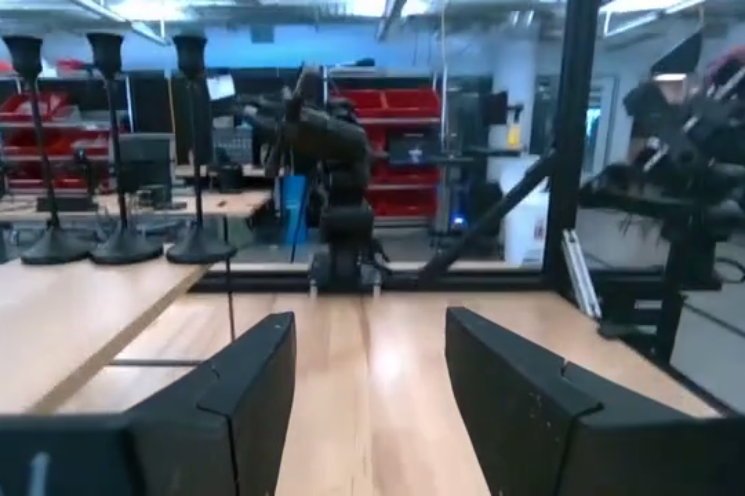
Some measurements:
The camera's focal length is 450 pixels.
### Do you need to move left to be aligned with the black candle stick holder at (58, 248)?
Yes.

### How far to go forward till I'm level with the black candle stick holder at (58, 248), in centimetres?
30.6 cm.

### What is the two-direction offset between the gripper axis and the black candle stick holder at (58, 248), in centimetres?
Left by 27.7 cm; down by 8.8 cm.

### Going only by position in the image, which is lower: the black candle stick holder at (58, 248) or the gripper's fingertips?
The gripper's fingertips.

